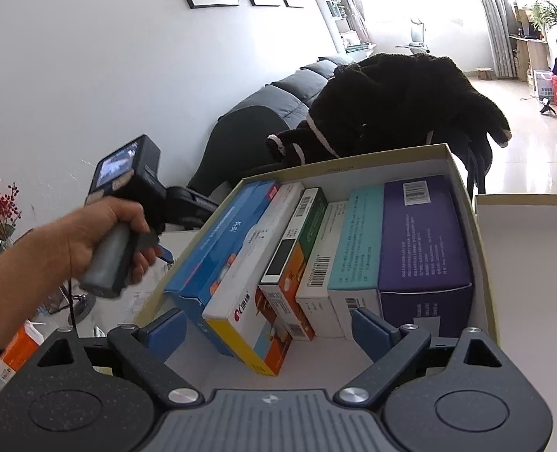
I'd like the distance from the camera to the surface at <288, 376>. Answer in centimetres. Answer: about 24 centimetres
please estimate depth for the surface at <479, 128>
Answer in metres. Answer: about 0.62 metres
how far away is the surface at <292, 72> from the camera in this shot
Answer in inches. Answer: about 82 inches
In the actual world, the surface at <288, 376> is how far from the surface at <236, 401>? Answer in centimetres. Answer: about 21 centimetres
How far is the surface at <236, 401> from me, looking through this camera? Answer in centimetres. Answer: about 6 centimetres
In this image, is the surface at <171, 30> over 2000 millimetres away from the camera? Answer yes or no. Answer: no
